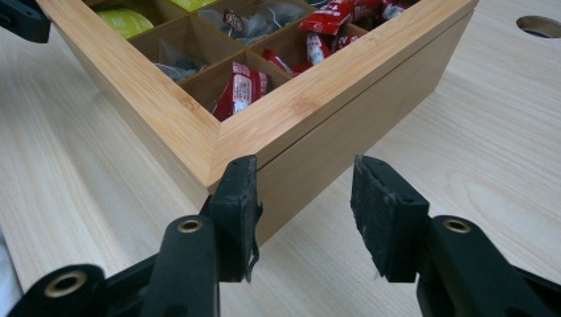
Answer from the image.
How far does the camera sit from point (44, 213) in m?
Estimated at 0.203 m.
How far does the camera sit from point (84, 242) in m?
Estimated at 0.188 m.
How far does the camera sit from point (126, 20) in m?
Estimated at 0.234 m.
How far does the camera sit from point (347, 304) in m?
Estimated at 0.160 m.
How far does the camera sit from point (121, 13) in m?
Estimated at 0.235 m.
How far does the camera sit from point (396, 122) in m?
Estimated at 0.237 m.
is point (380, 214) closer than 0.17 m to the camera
Yep
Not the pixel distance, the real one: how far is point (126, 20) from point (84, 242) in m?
I get 0.175 m.
